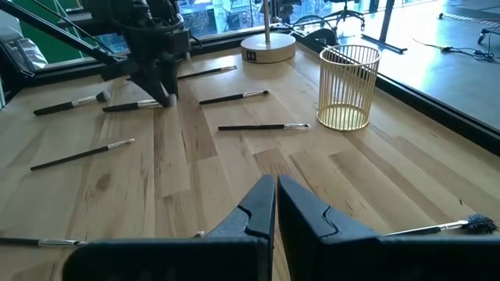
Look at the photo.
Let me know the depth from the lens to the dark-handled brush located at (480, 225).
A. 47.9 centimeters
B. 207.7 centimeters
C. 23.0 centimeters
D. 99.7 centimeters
C
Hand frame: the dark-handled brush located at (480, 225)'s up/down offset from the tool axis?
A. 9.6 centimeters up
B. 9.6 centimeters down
B
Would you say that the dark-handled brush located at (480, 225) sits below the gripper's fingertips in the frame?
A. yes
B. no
A
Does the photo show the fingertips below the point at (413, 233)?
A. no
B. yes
A
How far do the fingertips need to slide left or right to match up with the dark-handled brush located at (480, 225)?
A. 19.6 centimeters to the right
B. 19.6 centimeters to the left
A
